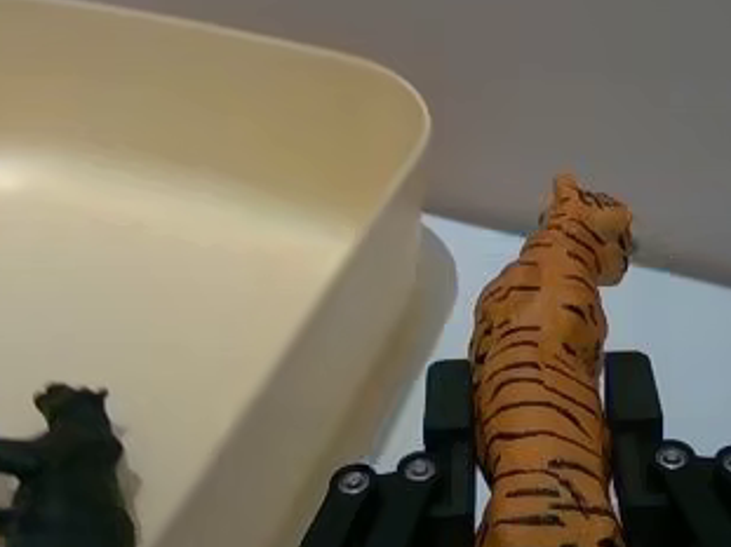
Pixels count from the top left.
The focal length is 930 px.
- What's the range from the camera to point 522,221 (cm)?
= 38.8
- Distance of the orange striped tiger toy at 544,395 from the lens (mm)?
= 155
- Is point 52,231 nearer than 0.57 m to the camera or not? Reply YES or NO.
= YES
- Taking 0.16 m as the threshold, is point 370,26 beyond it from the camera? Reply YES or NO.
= YES
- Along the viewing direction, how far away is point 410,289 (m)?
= 0.340
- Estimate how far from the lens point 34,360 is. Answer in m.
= 0.347
